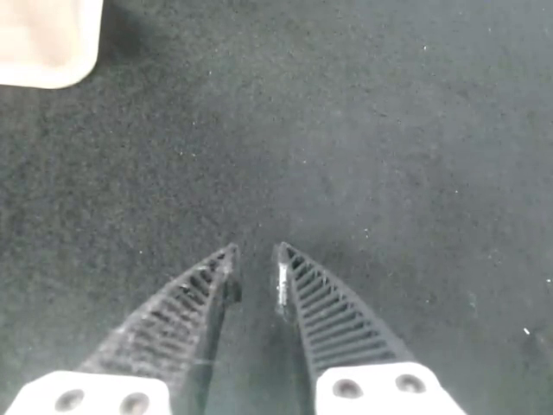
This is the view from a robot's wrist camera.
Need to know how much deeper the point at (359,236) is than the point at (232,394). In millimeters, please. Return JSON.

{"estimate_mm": 27}

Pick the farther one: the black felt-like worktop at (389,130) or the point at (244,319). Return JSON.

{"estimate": "black felt-like worktop at (389,130)"}

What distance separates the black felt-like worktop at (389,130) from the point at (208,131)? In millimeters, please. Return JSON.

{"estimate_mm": 88}

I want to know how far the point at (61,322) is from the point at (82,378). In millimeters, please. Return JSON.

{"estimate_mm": 79}

